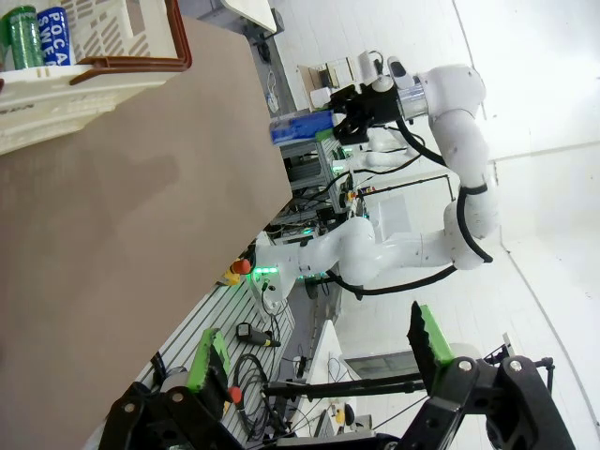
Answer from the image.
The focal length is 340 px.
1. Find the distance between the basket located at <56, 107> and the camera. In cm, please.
Approximately 24.4 centimetres
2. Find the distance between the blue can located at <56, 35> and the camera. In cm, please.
Approximately 28.9 centimetres
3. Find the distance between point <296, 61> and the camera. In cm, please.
Approximately 388.3 centimetres
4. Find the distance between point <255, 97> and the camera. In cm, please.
Approximately 101.7 centimetres
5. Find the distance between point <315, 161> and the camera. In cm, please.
Approximately 302.0 centimetres
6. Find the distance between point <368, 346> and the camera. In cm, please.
Approximately 354.7 centimetres
